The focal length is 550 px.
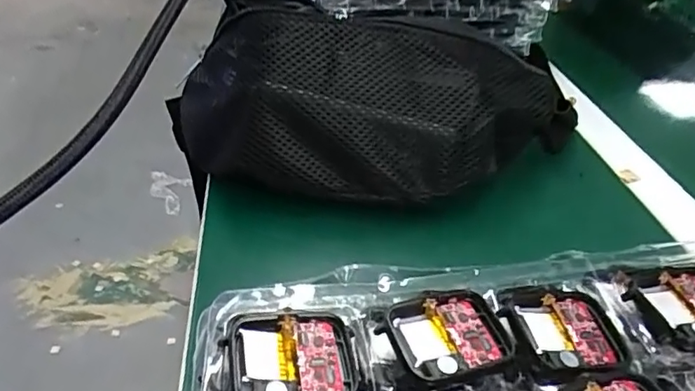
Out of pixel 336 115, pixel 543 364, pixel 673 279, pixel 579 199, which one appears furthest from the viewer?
pixel 579 199

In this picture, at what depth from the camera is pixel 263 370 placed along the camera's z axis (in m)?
0.19

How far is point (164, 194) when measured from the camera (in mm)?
1446

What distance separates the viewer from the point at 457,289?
22.5 cm

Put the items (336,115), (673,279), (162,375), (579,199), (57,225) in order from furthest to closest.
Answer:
(57,225) → (162,375) → (579,199) → (336,115) → (673,279)

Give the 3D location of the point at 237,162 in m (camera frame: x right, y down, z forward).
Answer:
(-0.068, -0.021, 0.343)

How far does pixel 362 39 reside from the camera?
0.34 metres

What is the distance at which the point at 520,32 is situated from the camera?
0.52 meters

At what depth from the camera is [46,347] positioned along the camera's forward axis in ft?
3.52

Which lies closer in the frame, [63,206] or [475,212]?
[475,212]

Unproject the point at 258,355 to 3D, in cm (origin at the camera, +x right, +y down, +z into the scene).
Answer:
(-3.1, 5.6, 19.4)

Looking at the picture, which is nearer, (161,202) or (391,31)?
(391,31)

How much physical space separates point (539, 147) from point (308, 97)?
18.8cm

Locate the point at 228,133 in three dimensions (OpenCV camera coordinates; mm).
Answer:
(-75, -39, 348)

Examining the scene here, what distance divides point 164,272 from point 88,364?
240 mm

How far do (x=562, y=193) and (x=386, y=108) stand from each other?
5.73 inches

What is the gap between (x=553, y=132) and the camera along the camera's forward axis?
412 mm

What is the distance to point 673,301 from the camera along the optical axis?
233mm

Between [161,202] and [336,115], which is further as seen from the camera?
[161,202]

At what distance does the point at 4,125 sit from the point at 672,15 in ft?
6.08

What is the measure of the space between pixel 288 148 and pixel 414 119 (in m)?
0.08

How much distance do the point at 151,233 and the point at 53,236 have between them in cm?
21.2

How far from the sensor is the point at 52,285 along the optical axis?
3.904 feet
